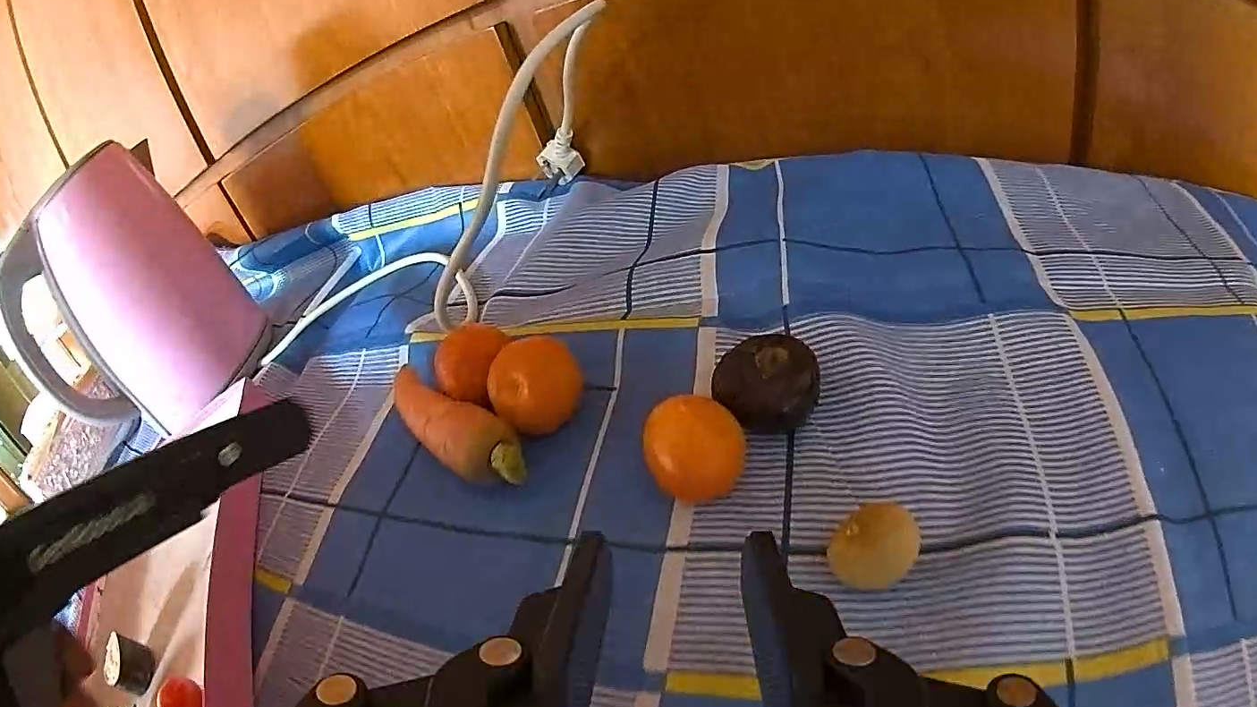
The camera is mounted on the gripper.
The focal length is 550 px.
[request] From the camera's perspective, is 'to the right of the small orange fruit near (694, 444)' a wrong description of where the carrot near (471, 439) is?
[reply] yes
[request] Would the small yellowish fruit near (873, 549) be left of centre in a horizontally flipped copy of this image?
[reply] yes
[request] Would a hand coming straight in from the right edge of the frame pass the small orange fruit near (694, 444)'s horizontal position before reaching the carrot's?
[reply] yes
